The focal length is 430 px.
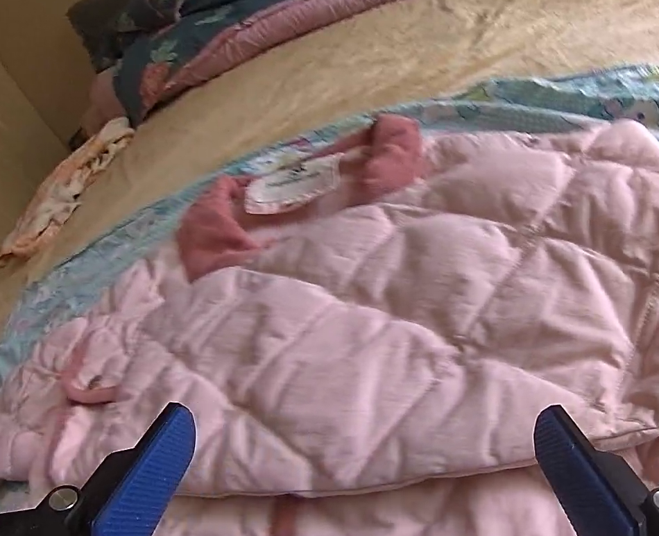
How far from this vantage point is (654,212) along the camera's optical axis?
0.546ft

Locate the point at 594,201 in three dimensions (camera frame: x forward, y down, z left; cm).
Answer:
(18.6, -3.7, -13.5)

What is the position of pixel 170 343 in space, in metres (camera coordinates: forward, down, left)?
(0.266, 0.049, 0.106)

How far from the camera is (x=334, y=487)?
0.162 meters

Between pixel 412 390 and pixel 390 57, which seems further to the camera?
pixel 390 57

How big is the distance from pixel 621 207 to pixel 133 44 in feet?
4.902

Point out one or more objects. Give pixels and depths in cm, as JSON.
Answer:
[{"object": "jacket", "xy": [402, 364], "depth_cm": 17.7}]

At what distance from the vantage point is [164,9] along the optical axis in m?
1.104

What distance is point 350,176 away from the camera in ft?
1.129

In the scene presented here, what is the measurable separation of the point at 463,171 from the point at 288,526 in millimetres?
217

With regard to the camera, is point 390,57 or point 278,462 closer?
point 278,462

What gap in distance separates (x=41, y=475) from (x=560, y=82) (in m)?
0.613

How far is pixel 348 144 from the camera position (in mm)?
388

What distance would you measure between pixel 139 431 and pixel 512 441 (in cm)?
19.9

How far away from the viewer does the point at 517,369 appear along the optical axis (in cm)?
15.9

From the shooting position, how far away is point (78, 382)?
0.940 feet

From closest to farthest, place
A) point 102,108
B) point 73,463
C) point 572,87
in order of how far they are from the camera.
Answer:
point 73,463, point 572,87, point 102,108

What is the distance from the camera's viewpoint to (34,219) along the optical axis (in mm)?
884
